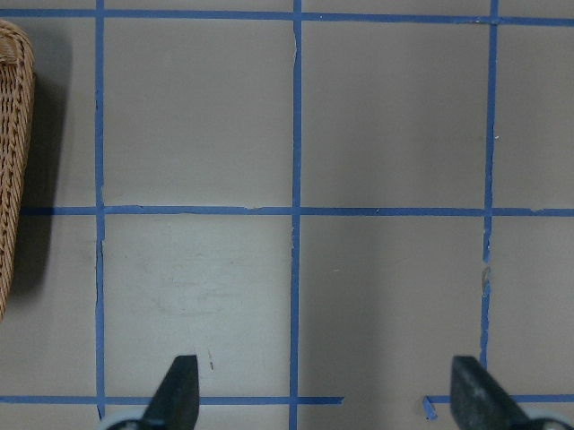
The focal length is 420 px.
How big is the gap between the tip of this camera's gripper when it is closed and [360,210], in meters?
0.369

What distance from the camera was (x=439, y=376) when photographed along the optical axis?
525 mm

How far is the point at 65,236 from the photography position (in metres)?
0.507

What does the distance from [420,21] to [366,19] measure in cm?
6.6

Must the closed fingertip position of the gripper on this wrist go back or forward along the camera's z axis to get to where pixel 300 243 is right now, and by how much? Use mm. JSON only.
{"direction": "forward", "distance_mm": 355}

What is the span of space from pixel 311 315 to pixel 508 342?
253 millimetres

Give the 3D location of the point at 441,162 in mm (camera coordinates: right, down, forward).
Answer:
(189, -67, 516)

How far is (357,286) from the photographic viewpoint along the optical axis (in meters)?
0.519

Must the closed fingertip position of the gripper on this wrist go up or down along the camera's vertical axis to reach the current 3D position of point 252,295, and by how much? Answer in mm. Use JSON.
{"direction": "down", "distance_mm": 40}

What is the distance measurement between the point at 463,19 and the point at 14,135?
53.4 centimetres

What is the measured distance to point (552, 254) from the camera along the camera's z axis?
0.524m

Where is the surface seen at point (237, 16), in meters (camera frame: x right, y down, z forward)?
(-0.063, -0.243, 0.504)

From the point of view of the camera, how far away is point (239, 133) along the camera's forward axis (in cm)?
50.9

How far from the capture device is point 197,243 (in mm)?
512

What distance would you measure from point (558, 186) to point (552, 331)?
184 mm

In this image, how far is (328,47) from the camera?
508 mm

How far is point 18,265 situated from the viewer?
50.7 centimetres

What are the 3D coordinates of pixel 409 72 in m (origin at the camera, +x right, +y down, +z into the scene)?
(0.148, -0.178, 0.512)

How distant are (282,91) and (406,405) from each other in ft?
1.385

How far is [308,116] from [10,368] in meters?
0.482

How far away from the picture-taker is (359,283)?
20.42 inches

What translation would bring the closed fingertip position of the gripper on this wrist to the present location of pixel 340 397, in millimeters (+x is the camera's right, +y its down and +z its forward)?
(52, 170, 362)
